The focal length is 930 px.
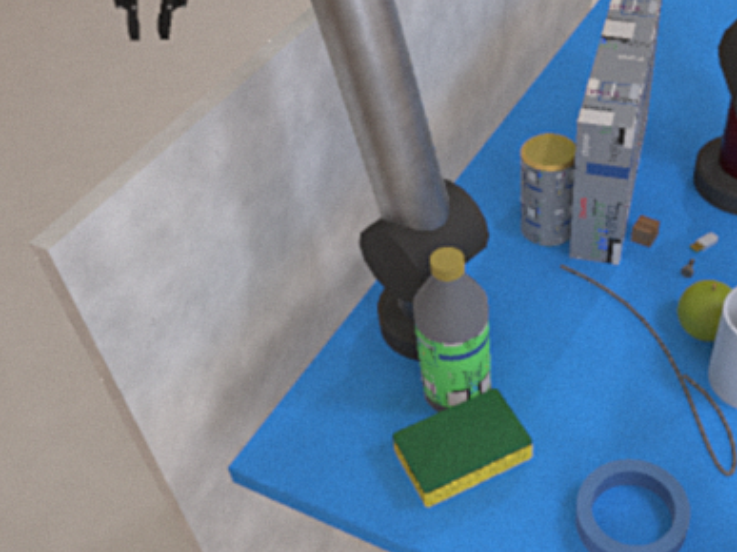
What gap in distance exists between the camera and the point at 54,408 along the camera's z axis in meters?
2.17

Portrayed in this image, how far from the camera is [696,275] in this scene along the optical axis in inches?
40.52

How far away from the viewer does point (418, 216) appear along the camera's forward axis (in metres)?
0.88

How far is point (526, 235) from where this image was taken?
1.09m

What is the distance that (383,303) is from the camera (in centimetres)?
100.8

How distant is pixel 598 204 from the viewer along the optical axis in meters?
1.00

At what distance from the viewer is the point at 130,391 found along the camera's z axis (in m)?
0.92

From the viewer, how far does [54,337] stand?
232.3 centimetres

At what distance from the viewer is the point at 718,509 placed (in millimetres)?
823
